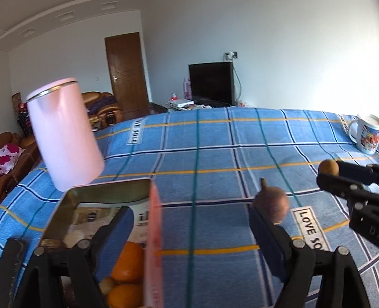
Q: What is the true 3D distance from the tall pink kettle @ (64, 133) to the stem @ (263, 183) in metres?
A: 0.34 meters
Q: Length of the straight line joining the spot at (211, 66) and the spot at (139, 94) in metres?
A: 3.02 meters
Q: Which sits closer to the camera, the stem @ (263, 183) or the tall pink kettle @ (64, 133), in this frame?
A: the stem
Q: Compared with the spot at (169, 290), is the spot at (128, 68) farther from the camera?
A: yes
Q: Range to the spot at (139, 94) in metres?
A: 4.18 meters
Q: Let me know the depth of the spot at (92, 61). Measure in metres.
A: 3.19 meters
